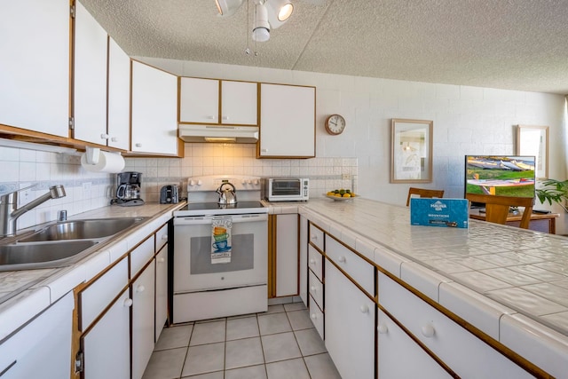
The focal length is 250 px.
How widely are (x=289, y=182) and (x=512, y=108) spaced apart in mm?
3530

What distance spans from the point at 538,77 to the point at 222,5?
13.0ft

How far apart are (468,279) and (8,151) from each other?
1.96m

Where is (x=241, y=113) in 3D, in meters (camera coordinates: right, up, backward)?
(-0.41, 0.73, -2.38)

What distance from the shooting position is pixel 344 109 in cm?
303

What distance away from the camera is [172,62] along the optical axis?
2605 mm

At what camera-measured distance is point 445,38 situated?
7.29ft

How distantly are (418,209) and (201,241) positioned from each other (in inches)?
62.0

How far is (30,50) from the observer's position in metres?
0.95

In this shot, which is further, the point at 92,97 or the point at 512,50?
the point at 512,50

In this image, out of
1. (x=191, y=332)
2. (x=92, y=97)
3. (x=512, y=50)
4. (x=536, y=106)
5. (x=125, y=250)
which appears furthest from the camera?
(x=536, y=106)

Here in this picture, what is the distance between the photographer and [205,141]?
8.38 feet

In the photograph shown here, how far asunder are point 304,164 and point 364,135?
87cm

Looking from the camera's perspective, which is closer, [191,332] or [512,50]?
[191,332]

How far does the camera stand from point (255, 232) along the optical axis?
211cm

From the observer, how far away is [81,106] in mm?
1283

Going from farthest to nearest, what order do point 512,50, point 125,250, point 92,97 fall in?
point 512,50
point 92,97
point 125,250

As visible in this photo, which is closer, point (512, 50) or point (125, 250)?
point (125, 250)

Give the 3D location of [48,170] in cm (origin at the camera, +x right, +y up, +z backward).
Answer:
(-141, 11, -149)

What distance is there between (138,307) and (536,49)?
3971 mm

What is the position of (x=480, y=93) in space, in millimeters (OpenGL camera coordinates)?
(2720, 1326, -3432)

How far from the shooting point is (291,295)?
2250 millimetres

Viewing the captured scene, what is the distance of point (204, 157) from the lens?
2.66 metres
